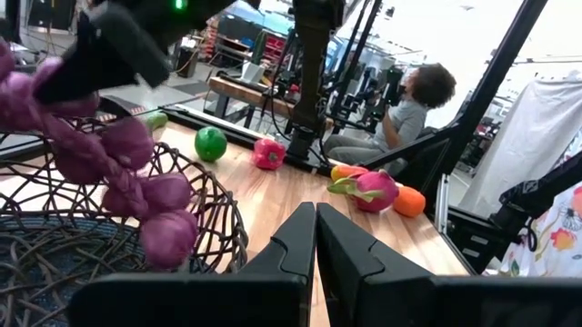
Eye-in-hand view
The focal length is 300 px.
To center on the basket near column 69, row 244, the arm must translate left.
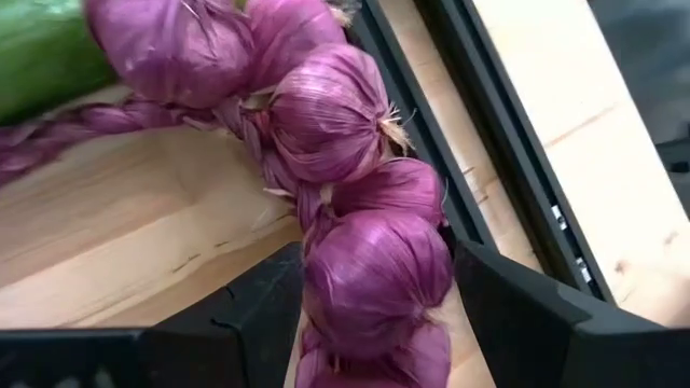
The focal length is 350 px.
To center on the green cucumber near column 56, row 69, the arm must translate left.
